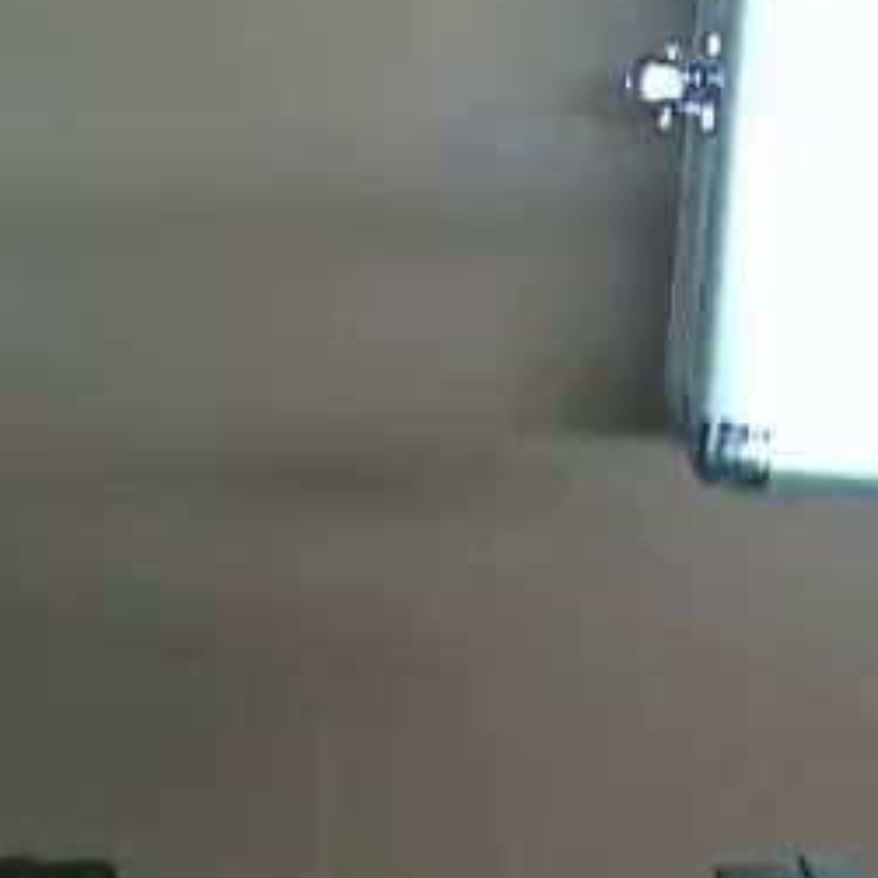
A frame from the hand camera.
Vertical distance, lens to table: 0.560m
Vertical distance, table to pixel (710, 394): 0.114m
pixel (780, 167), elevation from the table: 0.113m
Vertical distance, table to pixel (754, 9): 0.110m
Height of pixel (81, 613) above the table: 0.000m
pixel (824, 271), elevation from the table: 0.115m
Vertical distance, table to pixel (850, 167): 0.113m
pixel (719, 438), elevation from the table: 0.117m
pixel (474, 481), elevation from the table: 0.000m
